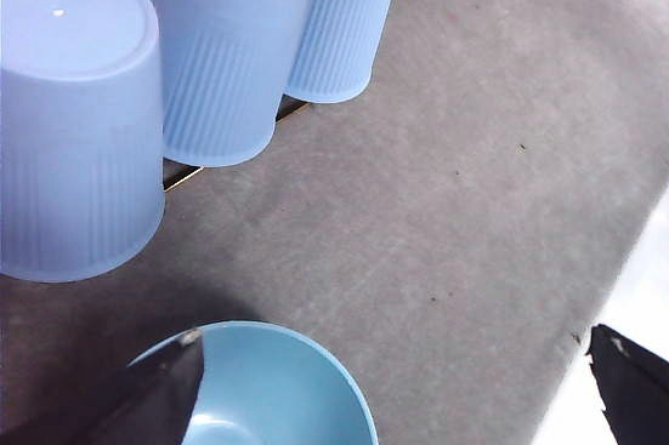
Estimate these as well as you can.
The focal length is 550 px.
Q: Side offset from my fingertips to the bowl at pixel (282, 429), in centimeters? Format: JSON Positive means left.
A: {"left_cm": 5.6}
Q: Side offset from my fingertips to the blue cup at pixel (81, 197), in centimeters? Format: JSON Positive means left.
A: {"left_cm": 10.9}
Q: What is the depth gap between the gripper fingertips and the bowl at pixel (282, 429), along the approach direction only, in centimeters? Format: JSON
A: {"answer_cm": 10.5}
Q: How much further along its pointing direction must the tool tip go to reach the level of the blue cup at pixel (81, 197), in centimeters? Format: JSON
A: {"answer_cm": 7.5}
